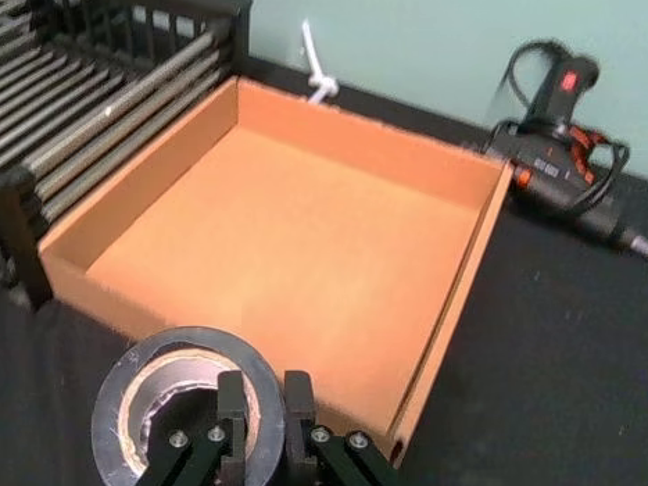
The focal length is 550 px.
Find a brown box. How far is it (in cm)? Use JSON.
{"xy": [319, 233], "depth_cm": 33.9}
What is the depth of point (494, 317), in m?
0.294
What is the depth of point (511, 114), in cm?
41.6
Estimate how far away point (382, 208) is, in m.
0.356
